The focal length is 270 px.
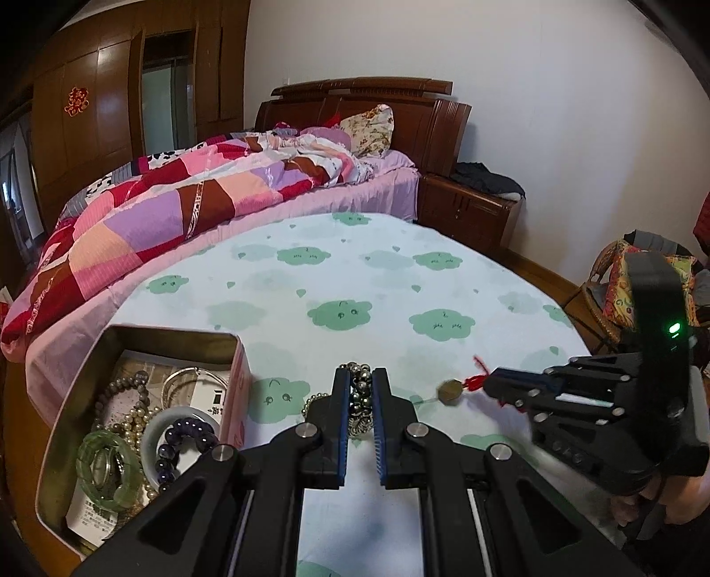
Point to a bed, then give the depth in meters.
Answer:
(200, 200), 0.695 meters

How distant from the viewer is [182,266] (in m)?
0.320

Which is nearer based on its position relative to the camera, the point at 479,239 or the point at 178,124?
the point at 479,239

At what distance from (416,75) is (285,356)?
191.6cm

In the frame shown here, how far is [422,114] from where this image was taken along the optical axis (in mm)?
1265

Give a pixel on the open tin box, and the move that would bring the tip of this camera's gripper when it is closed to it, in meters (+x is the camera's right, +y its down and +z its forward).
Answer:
[178,336], offset (-0.147, -0.010, 0.058)

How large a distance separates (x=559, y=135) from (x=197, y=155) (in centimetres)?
182.5

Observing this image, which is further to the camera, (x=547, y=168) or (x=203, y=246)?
(x=547, y=168)

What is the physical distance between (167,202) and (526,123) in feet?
5.708

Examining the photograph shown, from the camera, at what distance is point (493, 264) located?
1.198 ft

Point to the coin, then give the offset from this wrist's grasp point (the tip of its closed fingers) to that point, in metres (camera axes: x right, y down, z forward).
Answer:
(449,391), offset (0.073, 0.033, 0.072)

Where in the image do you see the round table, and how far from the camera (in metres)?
[337,275], 0.326 metres

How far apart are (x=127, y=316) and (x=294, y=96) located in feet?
8.086

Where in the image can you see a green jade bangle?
(104, 470)

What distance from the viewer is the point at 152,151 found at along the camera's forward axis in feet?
7.743

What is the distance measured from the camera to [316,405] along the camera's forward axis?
9.5cm

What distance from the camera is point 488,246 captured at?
1.269 metres

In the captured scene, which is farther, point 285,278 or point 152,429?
point 285,278

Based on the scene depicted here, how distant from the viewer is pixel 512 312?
0.949 ft

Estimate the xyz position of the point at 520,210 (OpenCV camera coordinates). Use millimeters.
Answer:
(956, -562, 1335)

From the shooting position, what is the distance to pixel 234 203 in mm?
769

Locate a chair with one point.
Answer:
(596, 302)

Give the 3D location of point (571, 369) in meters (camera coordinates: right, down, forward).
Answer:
(0.153, 0.045, 0.147)
